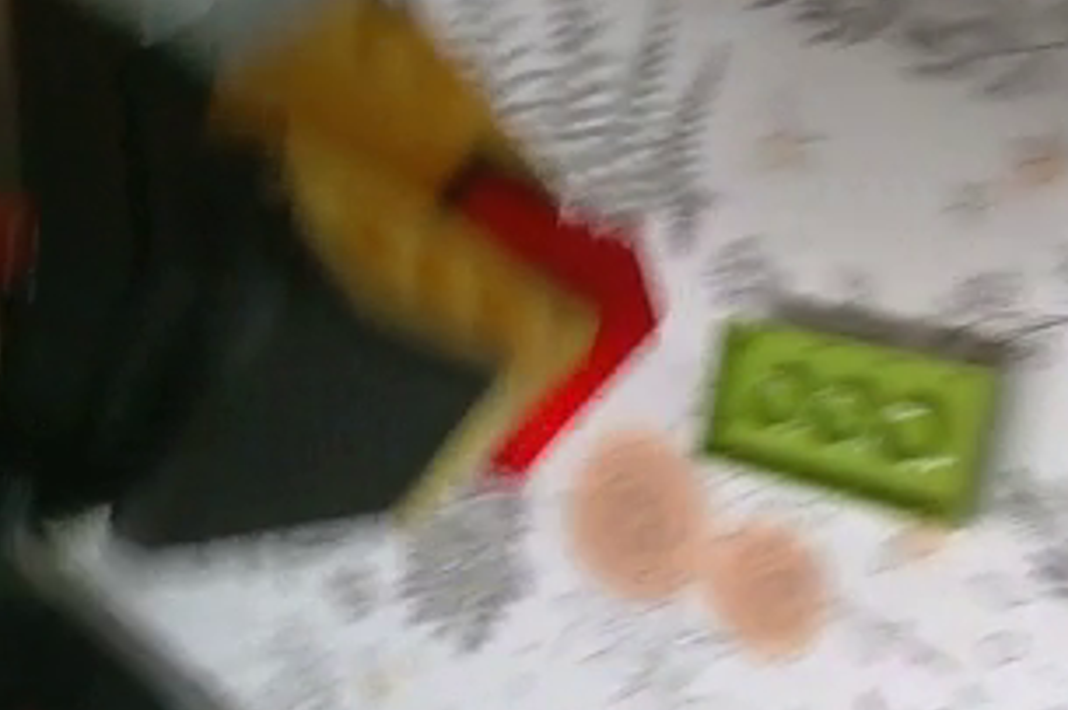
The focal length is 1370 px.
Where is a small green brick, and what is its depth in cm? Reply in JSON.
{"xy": [891, 424], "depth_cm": 27.5}
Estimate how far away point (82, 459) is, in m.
0.156
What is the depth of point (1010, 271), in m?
0.271
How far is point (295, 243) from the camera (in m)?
0.149
